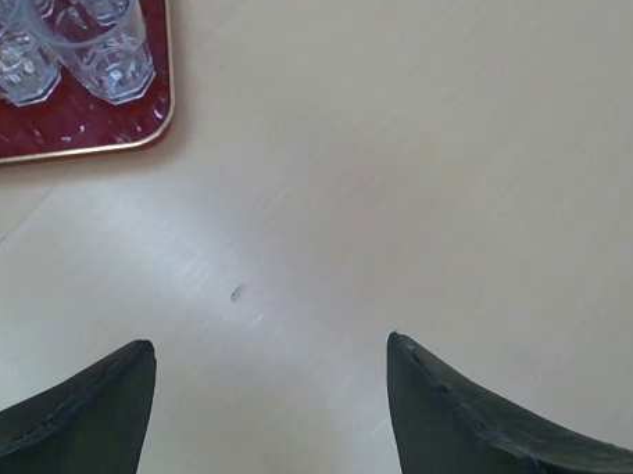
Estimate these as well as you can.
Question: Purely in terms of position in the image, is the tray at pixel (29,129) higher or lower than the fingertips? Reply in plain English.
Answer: The tray at pixel (29,129) is higher in the image.

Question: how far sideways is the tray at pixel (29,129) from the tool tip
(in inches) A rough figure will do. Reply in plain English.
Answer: To line the gripper up with the tray at pixel (29,129), it needs to move 6 in left.

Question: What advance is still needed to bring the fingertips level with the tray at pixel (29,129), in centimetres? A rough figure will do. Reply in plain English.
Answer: Only counting the approach direction, the tray at pixel (29,129) is forward of the fingertip plane by 22 cm.

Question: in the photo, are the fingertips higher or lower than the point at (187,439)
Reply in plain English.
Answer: In the photo, the fingertips appear higher than the point at (187,439).

